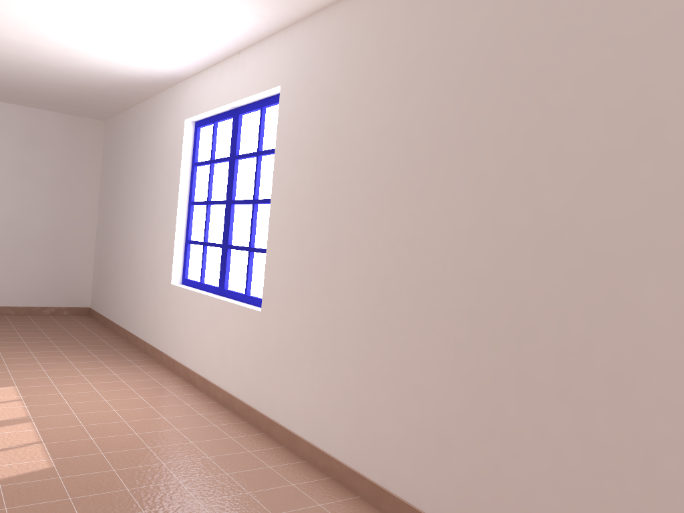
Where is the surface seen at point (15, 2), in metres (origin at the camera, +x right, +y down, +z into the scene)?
(-2.03, -1.58, 3.68)

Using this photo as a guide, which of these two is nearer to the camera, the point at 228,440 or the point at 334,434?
the point at 334,434

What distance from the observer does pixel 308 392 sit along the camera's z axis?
324 centimetres

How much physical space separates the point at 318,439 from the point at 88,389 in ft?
6.54

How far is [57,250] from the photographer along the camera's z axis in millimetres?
7367

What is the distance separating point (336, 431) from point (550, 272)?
1.48 meters

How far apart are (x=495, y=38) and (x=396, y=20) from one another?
673mm

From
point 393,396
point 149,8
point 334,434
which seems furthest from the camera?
point 149,8

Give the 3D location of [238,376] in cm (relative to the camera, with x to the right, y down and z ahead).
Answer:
(-69, 80, 396)

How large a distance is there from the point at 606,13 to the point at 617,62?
0.58 feet

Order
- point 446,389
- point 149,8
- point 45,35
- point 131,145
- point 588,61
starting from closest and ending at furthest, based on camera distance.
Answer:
1. point 588,61
2. point 446,389
3. point 149,8
4. point 45,35
5. point 131,145

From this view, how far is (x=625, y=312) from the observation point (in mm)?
1803

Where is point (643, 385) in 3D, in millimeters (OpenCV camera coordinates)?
(888, 381, 1744)

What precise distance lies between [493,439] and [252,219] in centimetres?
248

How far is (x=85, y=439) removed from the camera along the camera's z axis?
321 cm

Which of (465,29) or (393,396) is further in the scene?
(393,396)

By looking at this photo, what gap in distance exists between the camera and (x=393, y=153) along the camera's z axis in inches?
109

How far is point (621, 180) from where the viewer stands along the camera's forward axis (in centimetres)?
184

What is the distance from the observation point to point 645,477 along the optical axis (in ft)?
5.65

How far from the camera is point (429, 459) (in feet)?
8.03

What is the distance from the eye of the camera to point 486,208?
228cm

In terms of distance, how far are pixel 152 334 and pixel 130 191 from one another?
178 cm

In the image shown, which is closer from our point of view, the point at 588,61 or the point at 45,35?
the point at 588,61
